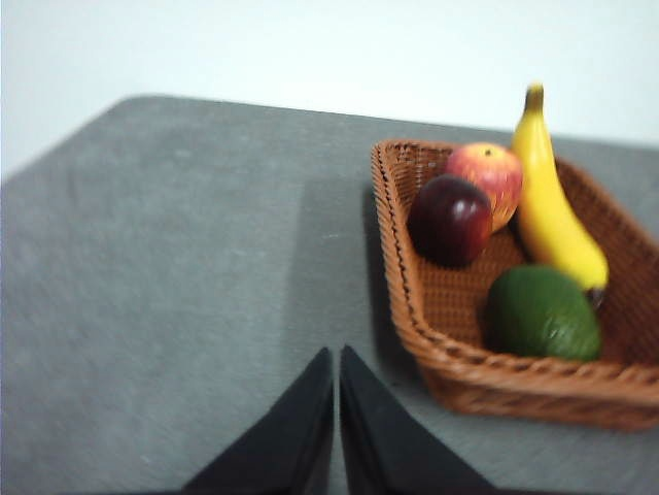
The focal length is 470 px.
### In the hand cam, gripper up or down to aim squarely at the brown wicker basket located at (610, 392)?
down

### Relative to the gripper, is the banana on the left? (Y/N)
N

### Depth to the brown wicker basket, please.
around 21 centimeters

### What direction, left or right, puts the gripper in line with the brown wicker basket?
right

